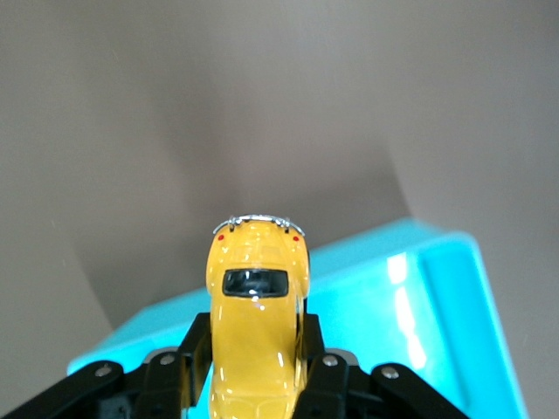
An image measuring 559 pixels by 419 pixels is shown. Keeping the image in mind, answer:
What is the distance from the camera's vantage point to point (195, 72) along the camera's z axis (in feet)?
1.020

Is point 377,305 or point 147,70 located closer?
point 147,70

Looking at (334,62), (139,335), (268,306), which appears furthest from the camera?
(334,62)

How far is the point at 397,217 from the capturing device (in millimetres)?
327

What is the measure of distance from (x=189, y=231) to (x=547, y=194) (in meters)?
0.347

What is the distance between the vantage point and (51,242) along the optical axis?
13.78 inches

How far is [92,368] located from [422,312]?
31.5 centimetres

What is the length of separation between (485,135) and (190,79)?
27.7cm

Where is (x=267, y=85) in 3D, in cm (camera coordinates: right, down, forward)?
(-1.3, -11.6, 31.0)

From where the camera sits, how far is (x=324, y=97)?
309mm

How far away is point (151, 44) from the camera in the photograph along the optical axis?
30.8 cm

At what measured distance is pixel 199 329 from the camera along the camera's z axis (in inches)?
5.55

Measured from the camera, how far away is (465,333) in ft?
0.972

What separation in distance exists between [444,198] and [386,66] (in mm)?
134

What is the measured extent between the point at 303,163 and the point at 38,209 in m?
0.275

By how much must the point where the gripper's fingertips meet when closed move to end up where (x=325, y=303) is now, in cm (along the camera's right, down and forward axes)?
(5.6, 3.5, 18.2)

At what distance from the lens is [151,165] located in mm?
329

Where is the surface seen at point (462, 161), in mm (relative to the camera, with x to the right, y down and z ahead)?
(169, -46, 314)

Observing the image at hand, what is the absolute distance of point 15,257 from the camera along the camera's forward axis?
0.355 meters

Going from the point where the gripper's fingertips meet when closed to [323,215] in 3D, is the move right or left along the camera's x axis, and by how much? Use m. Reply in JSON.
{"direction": "right", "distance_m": 0.052}

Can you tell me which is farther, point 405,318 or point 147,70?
point 405,318

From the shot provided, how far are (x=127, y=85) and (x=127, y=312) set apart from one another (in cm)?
23.2

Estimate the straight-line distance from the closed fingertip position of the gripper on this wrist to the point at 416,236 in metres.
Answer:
0.169

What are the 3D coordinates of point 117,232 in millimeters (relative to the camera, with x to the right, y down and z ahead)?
(-168, 22, 344)

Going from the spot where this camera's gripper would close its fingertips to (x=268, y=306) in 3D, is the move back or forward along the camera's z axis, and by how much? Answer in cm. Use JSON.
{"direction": "back", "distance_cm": 2.7}

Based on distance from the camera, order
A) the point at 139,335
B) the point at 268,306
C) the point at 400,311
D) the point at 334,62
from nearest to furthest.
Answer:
the point at 268,306 < the point at 139,335 < the point at 334,62 < the point at 400,311
